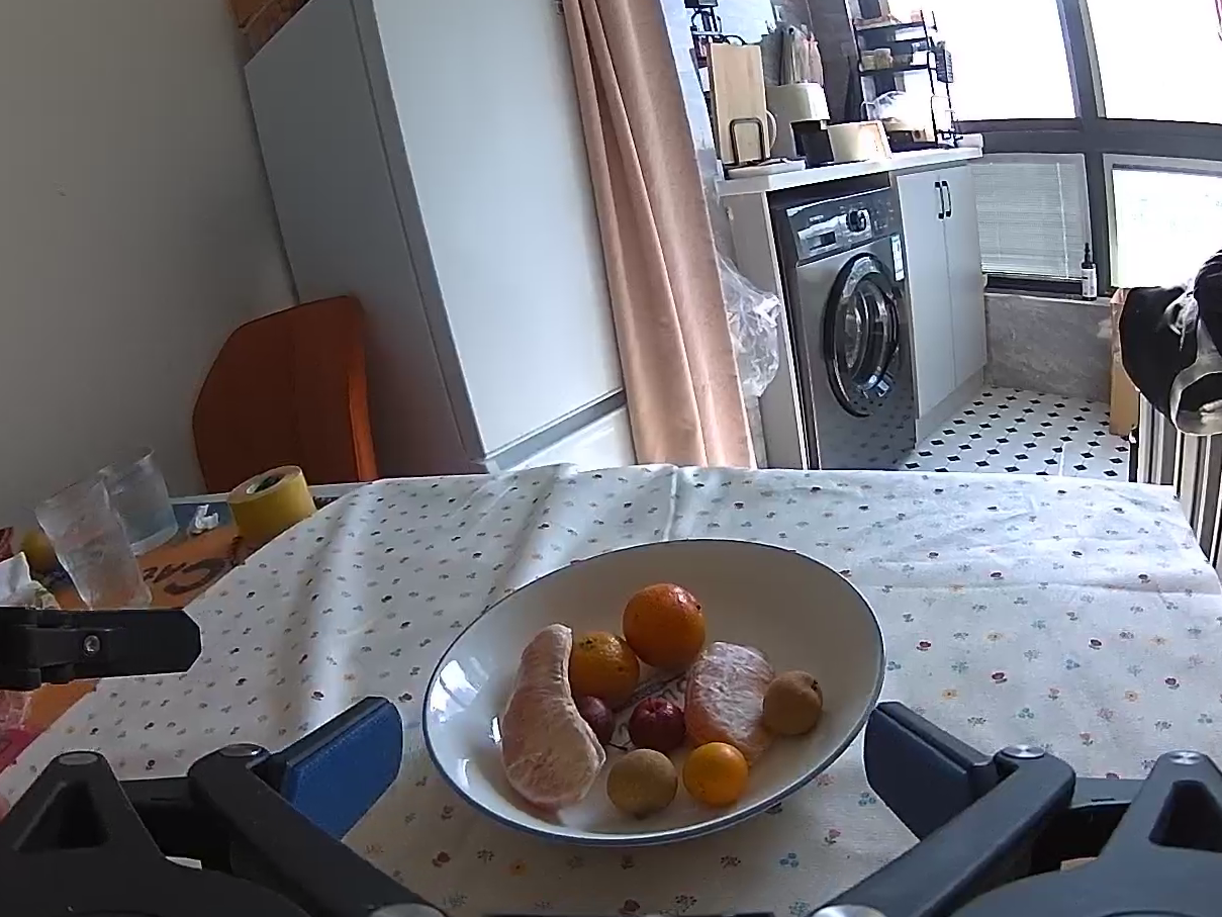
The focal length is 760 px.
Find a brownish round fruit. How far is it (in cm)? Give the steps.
Location: (793, 702)
Edges: (792, 670), (792, 736)
Span in pixels = 736 - 670 = 66 px
Actual span ≈ 2.8 cm
Depth = focal length · actual span / span in pixels = 760 · 2.8 / 66 = 32.2 cm
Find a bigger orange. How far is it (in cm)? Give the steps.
Location: (663, 625)
Edges: (636, 656), (695, 597)
Span in pixels = √((695 - 636)² + (656 - 597)²) = 83 px
Actual span ≈ 4.0 cm
Depth = focal length · actual span / span in pixels = 760 · 4.0 / 83 = 36.6 cm
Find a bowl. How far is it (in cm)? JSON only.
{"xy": [850, 606], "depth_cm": 33.9}
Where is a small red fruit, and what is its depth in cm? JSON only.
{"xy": [657, 722], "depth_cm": 31.6}
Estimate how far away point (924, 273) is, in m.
2.112
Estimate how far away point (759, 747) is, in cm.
30.2
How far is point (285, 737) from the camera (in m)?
0.373
